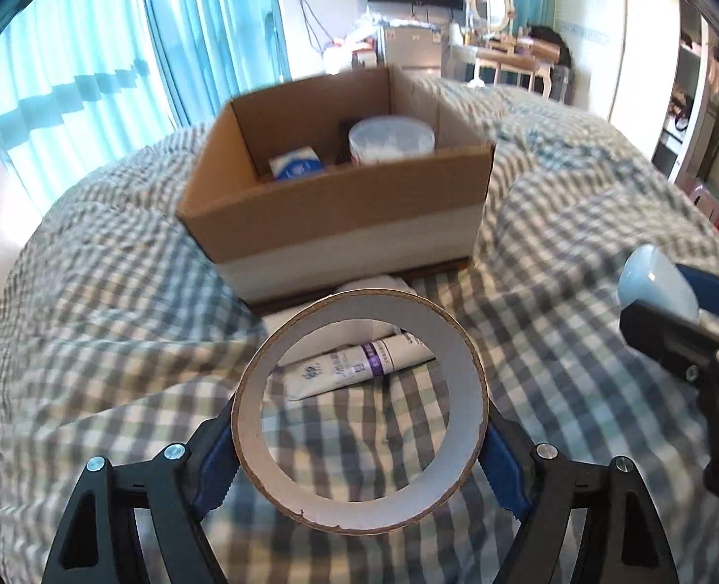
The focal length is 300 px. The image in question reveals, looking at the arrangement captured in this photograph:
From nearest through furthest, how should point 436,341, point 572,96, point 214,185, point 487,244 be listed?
1. point 436,341
2. point 214,185
3. point 487,244
4. point 572,96

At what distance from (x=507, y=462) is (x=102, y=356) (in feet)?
0.687

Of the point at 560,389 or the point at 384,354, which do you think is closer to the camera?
the point at 560,389

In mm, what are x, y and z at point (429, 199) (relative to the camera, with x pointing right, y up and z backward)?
(41, 54, -168)

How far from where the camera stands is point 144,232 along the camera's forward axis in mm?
266

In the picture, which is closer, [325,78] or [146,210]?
[325,78]

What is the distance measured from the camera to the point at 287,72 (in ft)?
5.643

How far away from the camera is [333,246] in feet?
0.607

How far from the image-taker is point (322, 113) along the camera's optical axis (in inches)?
12.01

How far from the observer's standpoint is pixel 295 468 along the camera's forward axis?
0.129 meters

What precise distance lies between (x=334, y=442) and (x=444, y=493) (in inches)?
3.36

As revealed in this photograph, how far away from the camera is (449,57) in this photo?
1.636m

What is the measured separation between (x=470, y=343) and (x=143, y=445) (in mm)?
154

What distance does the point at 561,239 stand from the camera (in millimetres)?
202

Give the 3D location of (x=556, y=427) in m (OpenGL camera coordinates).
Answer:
(0.104, -0.069, -0.122)

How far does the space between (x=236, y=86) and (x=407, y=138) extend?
7.473 feet

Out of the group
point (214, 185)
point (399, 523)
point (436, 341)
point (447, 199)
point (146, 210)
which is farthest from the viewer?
point (146, 210)

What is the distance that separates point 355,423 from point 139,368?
134 mm

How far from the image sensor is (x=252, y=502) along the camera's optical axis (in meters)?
0.106

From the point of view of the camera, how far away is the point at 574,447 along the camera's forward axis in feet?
0.345

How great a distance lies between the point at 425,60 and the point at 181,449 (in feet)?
7.137

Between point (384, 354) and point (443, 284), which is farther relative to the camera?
point (443, 284)

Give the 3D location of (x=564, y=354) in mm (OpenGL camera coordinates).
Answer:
(121, -35, -147)
